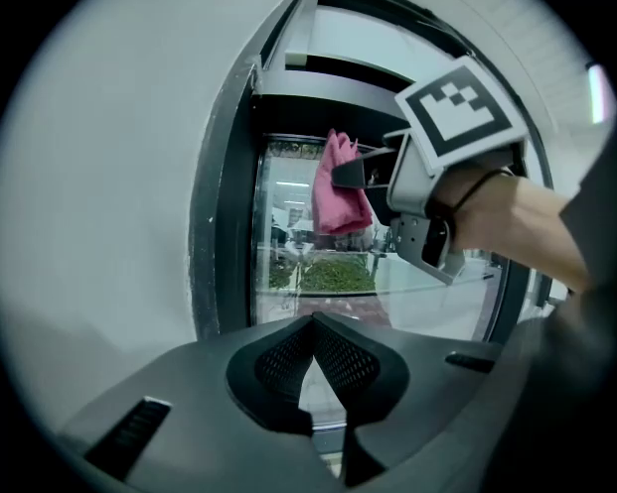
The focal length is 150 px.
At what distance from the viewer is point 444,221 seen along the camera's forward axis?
3.69 inches

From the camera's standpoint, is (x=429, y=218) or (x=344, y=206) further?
(x=344, y=206)

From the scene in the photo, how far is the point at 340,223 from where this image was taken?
186 mm

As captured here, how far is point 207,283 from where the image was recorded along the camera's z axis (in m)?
0.13

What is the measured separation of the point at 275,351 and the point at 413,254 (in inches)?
4.93

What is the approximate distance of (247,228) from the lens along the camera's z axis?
221 mm

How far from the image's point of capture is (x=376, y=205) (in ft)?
0.54

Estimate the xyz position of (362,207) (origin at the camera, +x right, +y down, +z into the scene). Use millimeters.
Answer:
(68, -49, 180)

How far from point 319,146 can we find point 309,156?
0.03 meters

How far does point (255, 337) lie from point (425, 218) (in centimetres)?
13.9

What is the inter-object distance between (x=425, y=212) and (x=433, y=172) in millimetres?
30

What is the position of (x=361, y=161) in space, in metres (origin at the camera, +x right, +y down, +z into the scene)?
(0.051, -0.084, 0.129)

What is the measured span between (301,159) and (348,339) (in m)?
0.27

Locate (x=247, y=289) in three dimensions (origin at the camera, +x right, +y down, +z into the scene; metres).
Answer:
(-0.100, 0.071, 0.234)

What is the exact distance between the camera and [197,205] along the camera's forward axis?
12.5cm

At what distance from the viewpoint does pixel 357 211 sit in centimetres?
18.1

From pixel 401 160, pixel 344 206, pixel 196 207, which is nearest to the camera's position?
pixel 401 160

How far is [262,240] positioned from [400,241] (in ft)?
0.69

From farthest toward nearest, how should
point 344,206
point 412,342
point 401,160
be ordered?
point 344,206
point 401,160
point 412,342

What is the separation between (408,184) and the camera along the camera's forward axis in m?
0.09

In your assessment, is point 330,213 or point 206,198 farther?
point 330,213

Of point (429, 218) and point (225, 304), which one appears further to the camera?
point (225, 304)

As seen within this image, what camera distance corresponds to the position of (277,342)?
68 mm
